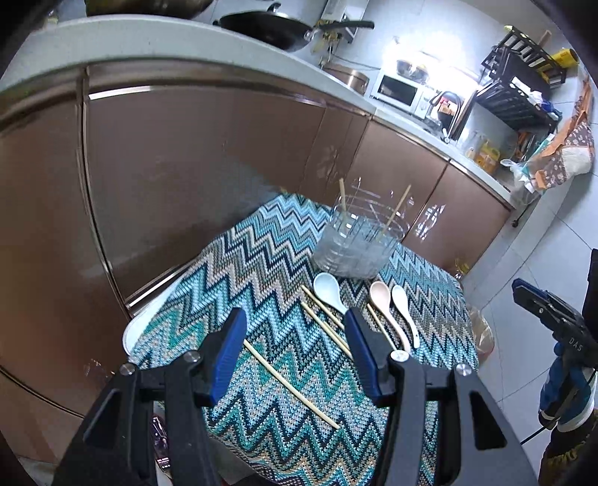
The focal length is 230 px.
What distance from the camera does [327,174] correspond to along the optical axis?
34.72 inches

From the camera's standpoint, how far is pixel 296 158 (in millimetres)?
559

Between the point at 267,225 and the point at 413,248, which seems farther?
the point at 413,248

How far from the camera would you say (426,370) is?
0.07m

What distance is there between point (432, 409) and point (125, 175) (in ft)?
1.74

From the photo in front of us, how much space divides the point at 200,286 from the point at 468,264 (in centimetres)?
132.2

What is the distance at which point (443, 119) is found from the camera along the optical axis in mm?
1108

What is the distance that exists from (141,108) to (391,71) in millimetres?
1705

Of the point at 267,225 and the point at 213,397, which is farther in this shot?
the point at 267,225

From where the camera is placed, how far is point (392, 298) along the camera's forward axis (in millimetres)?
416

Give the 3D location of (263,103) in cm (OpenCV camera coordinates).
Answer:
(-5.4, -24.9, 32.5)

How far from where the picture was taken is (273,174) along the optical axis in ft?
1.67

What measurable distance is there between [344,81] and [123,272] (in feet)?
4.94

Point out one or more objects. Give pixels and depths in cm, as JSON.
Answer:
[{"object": "pink spoon", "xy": [383, 299], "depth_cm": 39.8}, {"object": "white spoon", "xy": [404, 307], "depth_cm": 40.5}, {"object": "chopstick", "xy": [289, 385], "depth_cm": 24.6}]

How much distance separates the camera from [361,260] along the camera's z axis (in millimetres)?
398

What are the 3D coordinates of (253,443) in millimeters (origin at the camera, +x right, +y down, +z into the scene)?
(-46, 208, 181)

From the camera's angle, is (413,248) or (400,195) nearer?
(400,195)

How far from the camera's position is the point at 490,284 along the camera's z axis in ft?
2.78
